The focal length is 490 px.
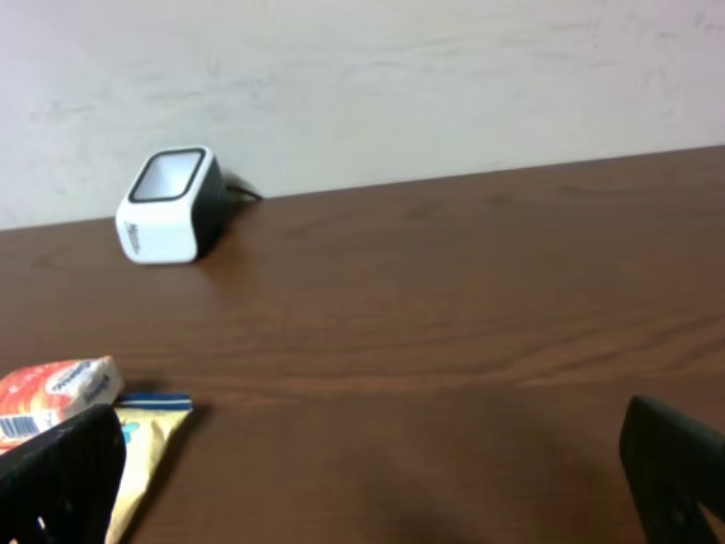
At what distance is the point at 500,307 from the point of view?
0.374m

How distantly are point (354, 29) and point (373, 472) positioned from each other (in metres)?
0.434

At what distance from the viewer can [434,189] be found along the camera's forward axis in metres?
0.568

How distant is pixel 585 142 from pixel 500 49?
0.148 metres

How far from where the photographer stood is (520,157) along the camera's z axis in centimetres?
57.3

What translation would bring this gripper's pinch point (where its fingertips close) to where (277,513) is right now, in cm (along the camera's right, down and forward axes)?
(-4.5, 9.3, 16.4)

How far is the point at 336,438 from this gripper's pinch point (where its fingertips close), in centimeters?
21.1

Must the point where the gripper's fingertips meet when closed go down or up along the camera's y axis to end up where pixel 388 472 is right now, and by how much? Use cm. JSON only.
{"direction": "down", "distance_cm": 7.6}

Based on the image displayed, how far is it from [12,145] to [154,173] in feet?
0.752

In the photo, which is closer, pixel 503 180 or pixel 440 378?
pixel 440 378

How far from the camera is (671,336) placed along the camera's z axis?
323mm

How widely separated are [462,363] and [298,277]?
185mm

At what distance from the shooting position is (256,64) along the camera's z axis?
532 mm

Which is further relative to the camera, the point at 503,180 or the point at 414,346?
the point at 503,180

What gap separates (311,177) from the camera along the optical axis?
600mm

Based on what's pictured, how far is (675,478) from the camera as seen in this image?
8.0 centimetres

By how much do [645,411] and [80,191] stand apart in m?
0.692

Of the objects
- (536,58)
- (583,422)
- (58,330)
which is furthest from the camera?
(536,58)

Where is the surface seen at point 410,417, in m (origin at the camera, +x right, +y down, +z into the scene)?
(0.029, 0.089, 0.299)

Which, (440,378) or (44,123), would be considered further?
(44,123)

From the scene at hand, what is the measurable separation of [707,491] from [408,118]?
52.5 centimetres

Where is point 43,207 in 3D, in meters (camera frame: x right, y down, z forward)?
(-0.423, -0.085, 0.644)

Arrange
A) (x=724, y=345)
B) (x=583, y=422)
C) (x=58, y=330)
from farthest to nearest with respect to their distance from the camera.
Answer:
(x=58, y=330)
(x=724, y=345)
(x=583, y=422)

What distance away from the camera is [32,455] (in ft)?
0.240

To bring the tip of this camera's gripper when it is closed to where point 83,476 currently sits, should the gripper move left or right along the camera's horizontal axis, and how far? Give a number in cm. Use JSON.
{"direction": "left", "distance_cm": 4.6}

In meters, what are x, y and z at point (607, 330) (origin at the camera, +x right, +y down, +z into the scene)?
(0.170, 0.040, 0.337)

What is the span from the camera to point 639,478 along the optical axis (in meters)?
0.090
